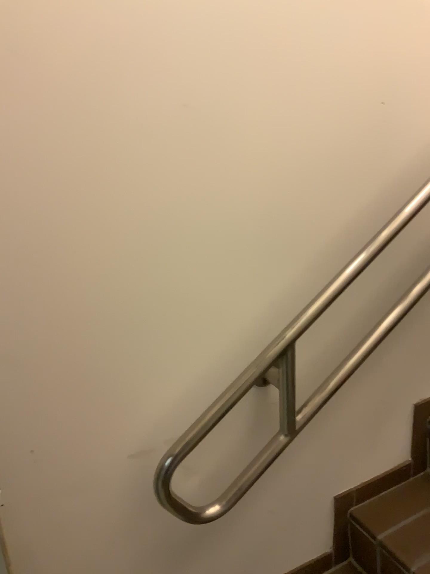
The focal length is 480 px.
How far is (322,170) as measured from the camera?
98cm

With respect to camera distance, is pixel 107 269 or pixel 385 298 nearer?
pixel 107 269

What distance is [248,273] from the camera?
37.6 inches

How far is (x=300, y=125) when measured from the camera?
92 cm

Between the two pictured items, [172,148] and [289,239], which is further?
[289,239]

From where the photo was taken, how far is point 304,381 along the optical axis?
1.10 metres

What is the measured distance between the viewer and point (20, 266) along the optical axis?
750 millimetres

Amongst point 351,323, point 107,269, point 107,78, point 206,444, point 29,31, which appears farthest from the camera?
point 351,323

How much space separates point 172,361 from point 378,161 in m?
0.61

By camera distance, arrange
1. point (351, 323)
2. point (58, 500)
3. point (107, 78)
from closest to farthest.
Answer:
point (107, 78) → point (58, 500) → point (351, 323)

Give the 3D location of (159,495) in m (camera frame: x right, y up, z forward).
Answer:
(-0.11, -0.42, 0.93)

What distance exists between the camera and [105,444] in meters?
0.90

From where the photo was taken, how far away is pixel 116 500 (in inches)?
37.0

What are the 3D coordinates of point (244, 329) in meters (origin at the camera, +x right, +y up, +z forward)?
(0.06, -0.10, 0.99)

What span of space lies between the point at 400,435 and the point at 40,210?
3.62 ft

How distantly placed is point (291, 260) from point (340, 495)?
0.68 metres

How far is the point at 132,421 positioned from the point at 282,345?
0.32 metres

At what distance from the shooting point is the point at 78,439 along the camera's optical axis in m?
0.87

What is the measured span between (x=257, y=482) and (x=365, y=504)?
370 millimetres

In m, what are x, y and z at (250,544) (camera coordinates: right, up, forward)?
(0.09, -0.63, 1.15)

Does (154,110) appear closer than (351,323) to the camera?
Yes

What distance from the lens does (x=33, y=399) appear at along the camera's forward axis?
0.81 metres

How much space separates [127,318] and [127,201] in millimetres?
206
